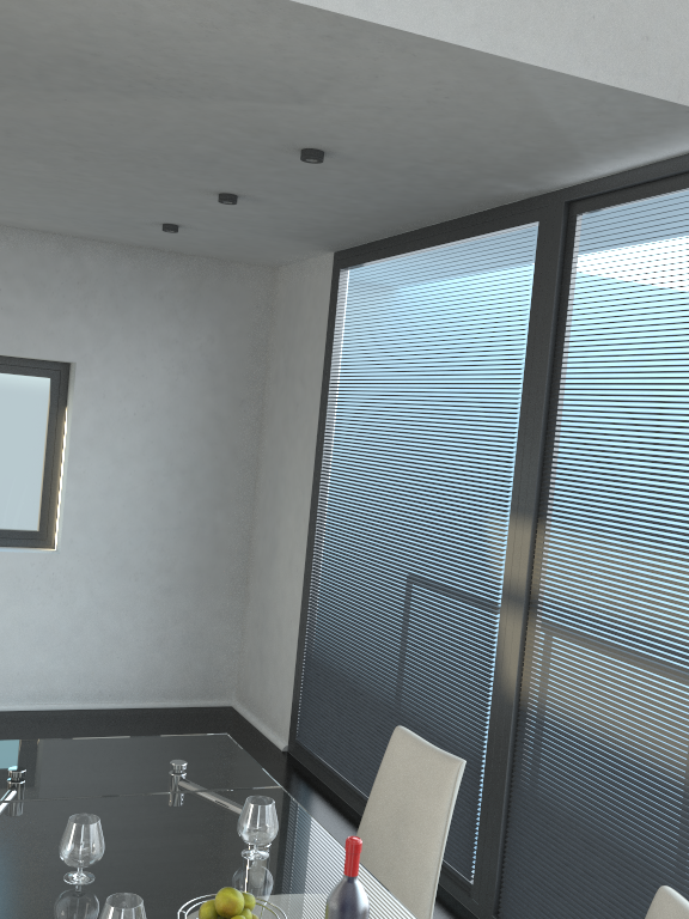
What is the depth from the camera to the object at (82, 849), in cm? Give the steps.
Opposite edges: (81, 813), (81, 886)
Physical size parallel to the image plane ≈ 16.0 cm
Size in pixels = 886 - 813 = 73 px
Focal length ≈ 1060 px
Distance from the camera = focal length * physical size / size in pixels = 1060 * 16.0 / 73 = 232.3 cm
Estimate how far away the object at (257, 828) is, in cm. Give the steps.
Opposite edges: (257, 795), (257, 859)
Physical size parallel to the image plane ≈ 15.4 cm
Size in pixels = 859 - 795 = 64 px
Distance from the camera = focal length * physical size / size in pixels = 1060 * 15.4 / 64 = 255.1 cm
